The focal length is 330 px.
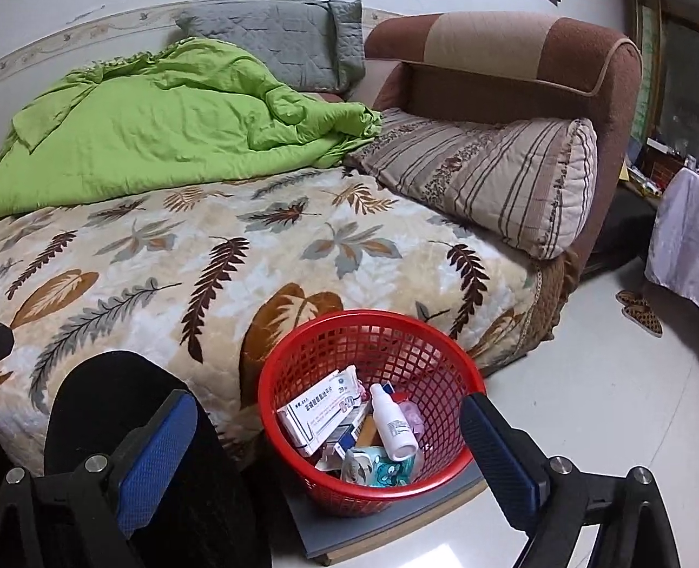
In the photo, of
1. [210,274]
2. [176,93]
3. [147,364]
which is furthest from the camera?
[176,93]

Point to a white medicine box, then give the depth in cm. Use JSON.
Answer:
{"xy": [318, 413], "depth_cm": 30.7}

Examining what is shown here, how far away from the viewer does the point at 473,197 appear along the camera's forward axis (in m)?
0.575

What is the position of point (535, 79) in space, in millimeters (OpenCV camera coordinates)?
(415, -451, 543)

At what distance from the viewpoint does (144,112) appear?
2.297 ft

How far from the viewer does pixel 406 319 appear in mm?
362

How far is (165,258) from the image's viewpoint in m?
0.434

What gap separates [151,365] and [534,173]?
62.2 cm

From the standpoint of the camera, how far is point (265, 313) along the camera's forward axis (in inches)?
14.47

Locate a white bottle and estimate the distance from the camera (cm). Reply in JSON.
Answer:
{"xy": [391, 423], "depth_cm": 29.8}

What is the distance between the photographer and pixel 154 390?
0.208 metres

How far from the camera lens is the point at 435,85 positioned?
0.883 meters

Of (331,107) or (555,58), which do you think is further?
(331,107)

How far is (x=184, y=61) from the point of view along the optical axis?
2.506 ft

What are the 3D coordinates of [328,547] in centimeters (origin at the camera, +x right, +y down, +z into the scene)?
(-2.0, 30.8, 29.9)

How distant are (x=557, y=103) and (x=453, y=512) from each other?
0.880 m

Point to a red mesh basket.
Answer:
[389, 348]

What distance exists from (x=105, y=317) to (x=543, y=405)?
3.297ft

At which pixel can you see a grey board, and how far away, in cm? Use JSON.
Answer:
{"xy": [387, 522], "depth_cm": 33.0}

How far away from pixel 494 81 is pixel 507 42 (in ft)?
0.387

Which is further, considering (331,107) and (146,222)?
(331,107)
